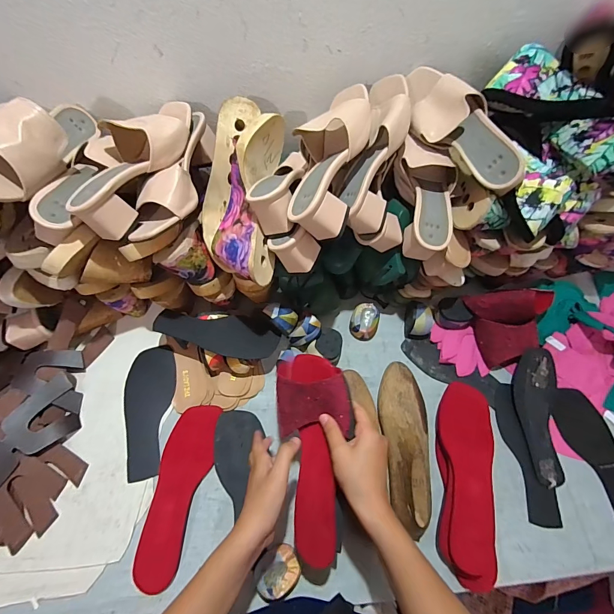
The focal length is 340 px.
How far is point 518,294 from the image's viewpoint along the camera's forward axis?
0.560 metres

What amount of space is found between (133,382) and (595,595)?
1441mm

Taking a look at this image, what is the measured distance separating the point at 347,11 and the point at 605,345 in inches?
26.76

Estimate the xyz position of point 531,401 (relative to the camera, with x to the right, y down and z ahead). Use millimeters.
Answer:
(377, 159, 575)

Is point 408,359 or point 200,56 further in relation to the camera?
point 408,359

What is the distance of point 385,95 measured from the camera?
0.512 m

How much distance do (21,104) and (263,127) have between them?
0.937ft

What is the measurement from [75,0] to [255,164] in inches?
10.96

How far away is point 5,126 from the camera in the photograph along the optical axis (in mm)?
395

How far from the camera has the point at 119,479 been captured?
51.3 cm

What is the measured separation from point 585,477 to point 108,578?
707 mm

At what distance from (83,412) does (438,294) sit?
0.657 meters

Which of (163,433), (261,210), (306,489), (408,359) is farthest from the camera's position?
(408,359)

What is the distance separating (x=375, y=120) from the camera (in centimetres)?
49.4

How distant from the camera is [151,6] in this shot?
1.406 ft

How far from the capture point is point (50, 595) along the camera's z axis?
0.451m

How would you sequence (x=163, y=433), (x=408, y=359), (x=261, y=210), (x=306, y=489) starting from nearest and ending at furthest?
(x=306, y=489) → (x=261, y=210) → (x=163, y=433) → (x=408, y=359)

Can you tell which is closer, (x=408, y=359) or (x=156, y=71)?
(x=156, y=71)

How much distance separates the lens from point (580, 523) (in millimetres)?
504

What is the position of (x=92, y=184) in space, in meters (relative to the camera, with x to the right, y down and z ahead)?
(-0.277, -0.157, 0.442)

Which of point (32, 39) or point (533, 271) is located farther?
point (533, 271)

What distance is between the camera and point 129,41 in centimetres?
45.7

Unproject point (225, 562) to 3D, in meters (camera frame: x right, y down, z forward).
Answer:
(-0.080, 0.249, 0.334)
